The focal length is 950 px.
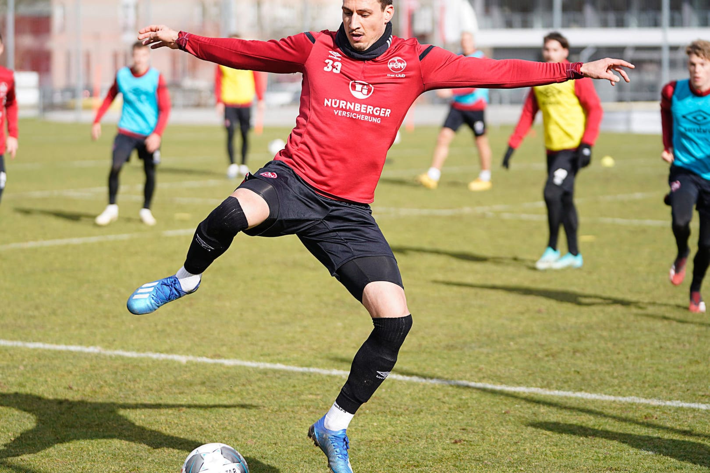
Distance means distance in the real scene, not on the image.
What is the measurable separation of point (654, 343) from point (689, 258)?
157 inches

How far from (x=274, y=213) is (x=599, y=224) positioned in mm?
9052

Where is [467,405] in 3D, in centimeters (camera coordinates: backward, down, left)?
(-539, 96, -64)

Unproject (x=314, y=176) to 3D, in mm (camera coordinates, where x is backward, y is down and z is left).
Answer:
(-4547, -286, 194)

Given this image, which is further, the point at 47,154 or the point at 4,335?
the point at 47,154

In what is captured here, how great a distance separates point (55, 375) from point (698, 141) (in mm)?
5210

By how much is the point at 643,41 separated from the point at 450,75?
217 ft

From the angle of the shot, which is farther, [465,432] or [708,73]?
[708,73]

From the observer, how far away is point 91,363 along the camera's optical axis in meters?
6.19

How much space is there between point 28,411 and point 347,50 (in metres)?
2.64

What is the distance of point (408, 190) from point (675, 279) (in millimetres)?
8752

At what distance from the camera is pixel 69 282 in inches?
350

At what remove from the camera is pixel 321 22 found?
2393 inches

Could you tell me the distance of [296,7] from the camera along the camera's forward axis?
6350 centimetres

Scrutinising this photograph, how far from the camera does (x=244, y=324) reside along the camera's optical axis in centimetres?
733

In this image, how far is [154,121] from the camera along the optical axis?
1207cm

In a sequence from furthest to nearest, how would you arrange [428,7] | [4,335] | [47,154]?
1. [428,7]
2. [47,154]
3. [4,335]

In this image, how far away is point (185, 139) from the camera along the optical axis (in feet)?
98.7

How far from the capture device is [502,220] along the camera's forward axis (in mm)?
13133

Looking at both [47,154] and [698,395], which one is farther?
[47,154]

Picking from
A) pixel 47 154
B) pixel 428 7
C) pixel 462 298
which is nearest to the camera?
pixel 462 298

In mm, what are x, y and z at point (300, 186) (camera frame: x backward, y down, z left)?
(-4523, -237, 260)

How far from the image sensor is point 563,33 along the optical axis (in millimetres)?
62719
